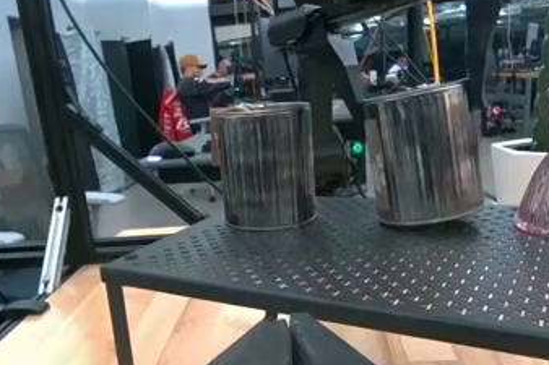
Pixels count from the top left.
[request] In this wrist-cam shot, is the black perforated tray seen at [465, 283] on the left or the right side of the fingers?
[reply] right
